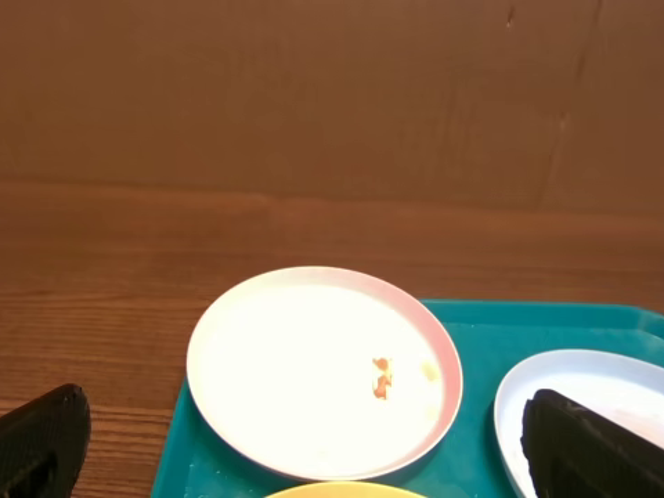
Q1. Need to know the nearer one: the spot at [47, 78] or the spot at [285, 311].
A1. The spot at [285, 311]

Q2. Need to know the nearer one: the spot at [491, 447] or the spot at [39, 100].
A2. The spot at [491, 447]

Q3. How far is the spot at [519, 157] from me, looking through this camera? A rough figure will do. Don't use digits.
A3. Sixty-one centimetres

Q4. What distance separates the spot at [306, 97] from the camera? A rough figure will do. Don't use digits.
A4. Fifty-six centimetres

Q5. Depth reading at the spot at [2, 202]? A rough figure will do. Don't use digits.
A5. Fifty-three centimetres

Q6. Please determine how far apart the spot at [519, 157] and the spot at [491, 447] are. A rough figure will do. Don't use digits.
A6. Forty-three centimetres

